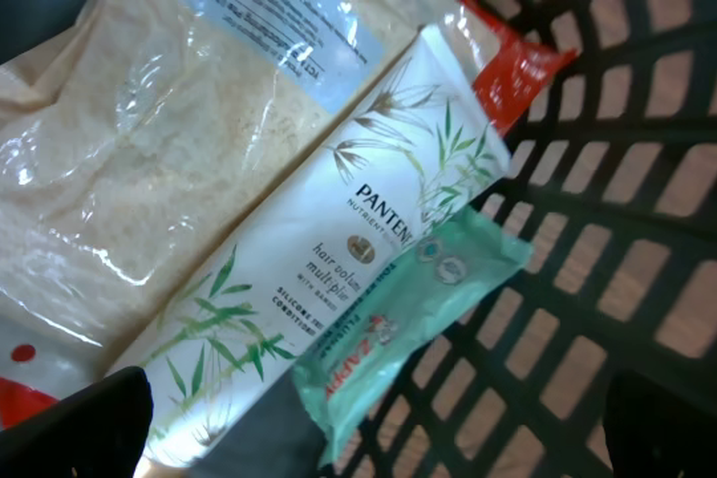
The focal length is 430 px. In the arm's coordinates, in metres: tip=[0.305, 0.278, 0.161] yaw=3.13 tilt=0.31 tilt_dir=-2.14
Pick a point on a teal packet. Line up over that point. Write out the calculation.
Teal packet: at (465, 259)
Going straight down, the gripper lands at: (336, 289)
Offset right in the image ~ 0.059 m
Offset up in the image ~ 0.007 m
Image right, in the arm's axes = (cos(yaw), sin(yaw)) = (cos(3.13), sin(3.13)) = (-1.000, 0.012)
Image up, in the arm's axes = (-sin(yaw), cos(yaw)) = (-0.012, -1.000)
Move = offset right * image right + offset up * image up = 0.059 * (-1.000, 0.012) + 0.007 * (-0.012, -1.000) = (-0.059, -0.006) m
Target = tip + move = (0.305, 0.278) + (-0.059, -0.006) = (0.246, 0.272) m
Length of the move = sqrt((-0.059)**2 + (-0.006)**2) = 0.059 m
Lined up to begin with (within 0.02 m)? 0.059 >= 0.02, so no
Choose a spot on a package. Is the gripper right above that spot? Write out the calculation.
Package: at (414, 154)
Going straight down, the gripper lands at: (336, 289)
Offset right in the image ~ 0.033 m
Offset up in the image ~ 0.051 m
Image right, in the arm's axes = (cos(yaw), sin(yaw)) = (cos(3.13), sin(3.13)) = (-1.000, 0.012)
Image up, in the arm's axes = (-sin(yaw), cos(yaw)) = (-0.012, -1.000)
Move = offset right * image right + offset up * image up = 0.033 * (-1.000, 0.012) + 0.051 * (-0.012, -1.000) = (-0.034, -0.051) m
Target = tip + move = (0.305, 0.278) + (-0.034, -0.051) = (0.271, 0.227) m
Length of the move = sqrt((-0.034)**2 + (-0.051)**2) = 0.061 m
Lined up (within 0.02 m)? 0.061 >= 0.02, so no
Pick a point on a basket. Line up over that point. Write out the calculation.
Basket: at (648, 198)
Going straight down, the gripper lands at: (336, 289)
Offset right in the image ~ 0.102 m
Offset up in the image ~ 0.039 m
Image right, in the arm's axes = (cos(yaw), sin(yaw)) = (cos(3.13), sin(3.13)) = (-1.000, 0.012)
Image up, in the arm's axes = (-sin(yaw), cos(yaw)) = (-0.012, -1.000)
Move = offset right * image right + offset up * image up = 0.102 * (-1.000, 0.012) + 0.039 * (-0.012, -1.000) = (-0.102, -0.038) m
Target = tip + move = (0.305, 0.278) + (-0.102, -0.038) = (0.203, 0.240) m
Length of the move = sqrt((-0.102)**2 + (-0.038)**2) = 0.109 m
Lined up to begin with (within 0.02 m)? 0.109 >= 0.02, so no
